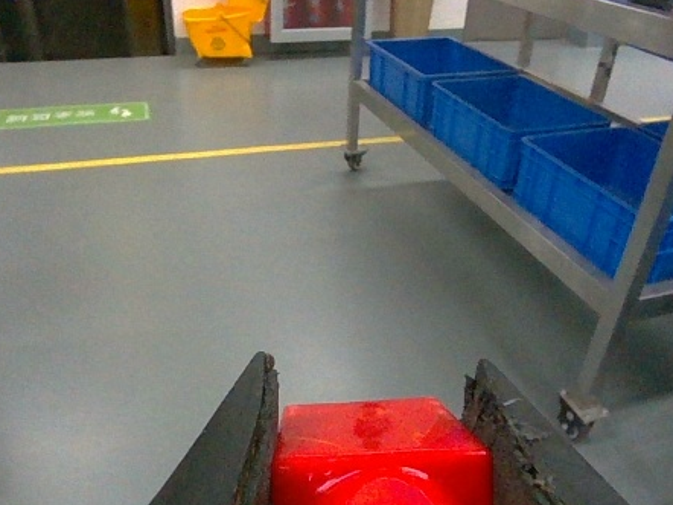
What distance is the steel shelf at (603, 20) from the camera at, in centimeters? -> 114.5 cm.
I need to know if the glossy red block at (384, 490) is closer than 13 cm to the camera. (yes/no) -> Yes.
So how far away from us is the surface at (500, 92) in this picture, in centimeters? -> 200.0 cm.
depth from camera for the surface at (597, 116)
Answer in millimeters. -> 1679 mm.
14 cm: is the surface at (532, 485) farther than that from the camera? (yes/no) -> No.
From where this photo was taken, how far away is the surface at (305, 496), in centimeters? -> 8.3 cm.
